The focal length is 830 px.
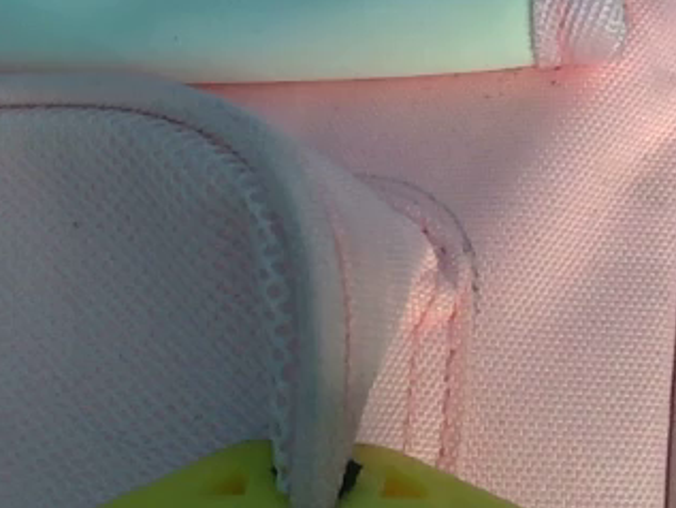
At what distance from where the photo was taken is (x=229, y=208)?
90 millimetres

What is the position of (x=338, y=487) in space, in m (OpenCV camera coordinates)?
(0.000, 0.022, 0.079)

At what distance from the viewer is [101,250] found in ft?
0.324

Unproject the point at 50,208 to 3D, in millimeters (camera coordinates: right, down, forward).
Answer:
(-36, -6, 102)

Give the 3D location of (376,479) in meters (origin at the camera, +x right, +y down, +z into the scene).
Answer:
(0.004, 0.021, 0.082)

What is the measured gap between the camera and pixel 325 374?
0.274 ft

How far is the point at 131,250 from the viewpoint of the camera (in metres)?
0.097

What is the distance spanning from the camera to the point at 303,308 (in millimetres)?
84

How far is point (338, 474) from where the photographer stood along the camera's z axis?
0.266 feet

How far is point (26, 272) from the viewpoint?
10.4cm

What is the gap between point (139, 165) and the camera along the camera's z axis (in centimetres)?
9.5

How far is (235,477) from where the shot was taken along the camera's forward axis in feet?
0.268
